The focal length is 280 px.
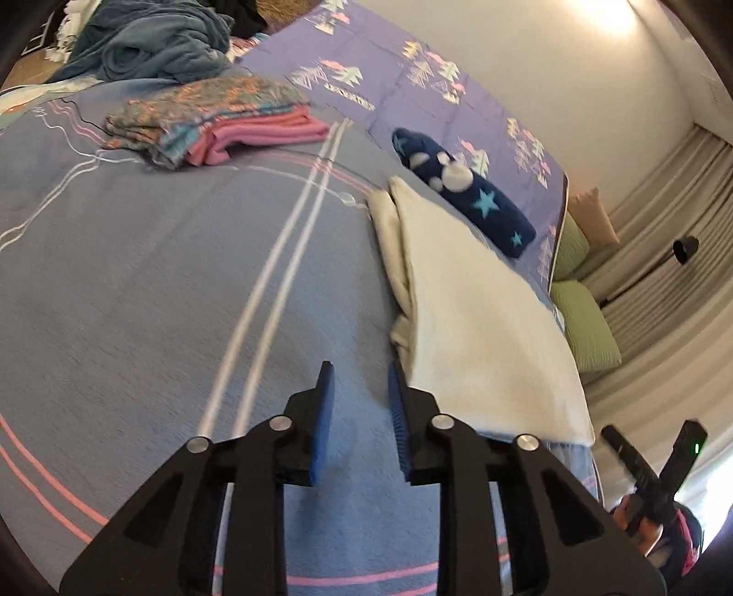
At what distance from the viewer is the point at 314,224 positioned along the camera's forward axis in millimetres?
206

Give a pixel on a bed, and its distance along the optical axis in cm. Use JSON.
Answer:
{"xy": [137, 284], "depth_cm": 11.3}

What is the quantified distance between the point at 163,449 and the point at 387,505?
10.2 cm

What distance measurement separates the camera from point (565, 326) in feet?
3.550

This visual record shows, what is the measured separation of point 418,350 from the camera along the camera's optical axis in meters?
0.161

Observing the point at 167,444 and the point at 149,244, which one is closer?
the point at 167,444

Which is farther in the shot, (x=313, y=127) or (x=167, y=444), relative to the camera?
(x=313, y=127)

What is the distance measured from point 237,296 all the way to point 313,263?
0.059 metres

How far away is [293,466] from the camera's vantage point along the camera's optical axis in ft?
0.207

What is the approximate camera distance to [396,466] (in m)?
0.124

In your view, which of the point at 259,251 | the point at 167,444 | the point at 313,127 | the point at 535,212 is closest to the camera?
the point at 167,444

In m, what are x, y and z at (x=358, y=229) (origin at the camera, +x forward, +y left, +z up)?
(0.233, 0.005, 0.058)

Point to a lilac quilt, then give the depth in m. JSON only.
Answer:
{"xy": [366, 68], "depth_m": 0.786}

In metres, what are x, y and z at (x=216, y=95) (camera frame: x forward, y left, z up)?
(0.270, 0.199, 0.276)

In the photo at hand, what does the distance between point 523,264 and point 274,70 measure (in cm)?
114.5

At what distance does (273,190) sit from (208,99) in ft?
0.725

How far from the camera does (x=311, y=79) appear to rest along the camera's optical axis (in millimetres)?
654

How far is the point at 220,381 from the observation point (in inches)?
4.13

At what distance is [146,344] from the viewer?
0.319ft
